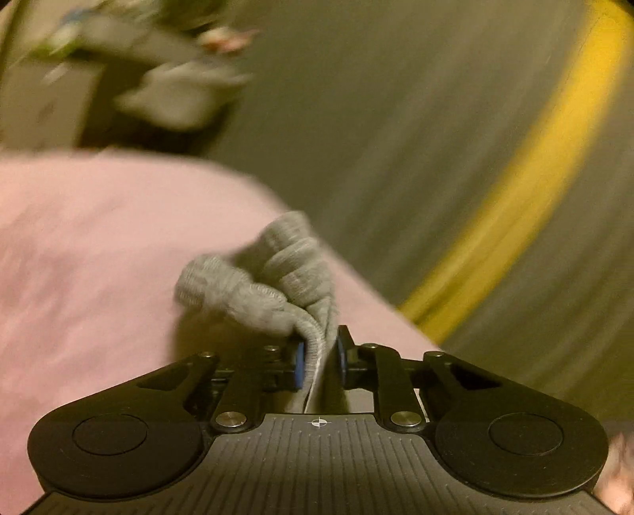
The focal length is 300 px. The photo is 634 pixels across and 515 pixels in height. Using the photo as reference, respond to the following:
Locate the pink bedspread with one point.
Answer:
(100, 245)

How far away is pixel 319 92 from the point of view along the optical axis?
1.227 metres

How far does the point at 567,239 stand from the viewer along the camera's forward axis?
0.916 metres

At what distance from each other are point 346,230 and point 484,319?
741 mm

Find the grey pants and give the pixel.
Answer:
[273,274]

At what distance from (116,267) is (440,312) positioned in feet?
4.096

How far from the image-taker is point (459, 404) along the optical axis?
0.204 feet

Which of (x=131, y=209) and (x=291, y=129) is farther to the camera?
(x=291, y=129)

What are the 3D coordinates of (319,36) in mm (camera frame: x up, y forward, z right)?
(1138, 1164, 5)

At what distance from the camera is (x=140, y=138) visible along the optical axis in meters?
1.199

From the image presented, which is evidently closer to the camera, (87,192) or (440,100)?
(87,192)

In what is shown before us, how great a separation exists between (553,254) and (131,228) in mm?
1383

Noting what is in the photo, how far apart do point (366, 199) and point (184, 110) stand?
0.947m

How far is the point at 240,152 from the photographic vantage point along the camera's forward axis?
1463 millimetres

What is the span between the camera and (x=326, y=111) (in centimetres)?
123.5

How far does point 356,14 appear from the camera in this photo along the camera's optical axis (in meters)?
1.079

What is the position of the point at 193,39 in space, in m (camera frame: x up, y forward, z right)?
(1.235, 1.174, -0.690)

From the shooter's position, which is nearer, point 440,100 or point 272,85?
point 440,100

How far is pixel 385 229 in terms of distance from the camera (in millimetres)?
1251
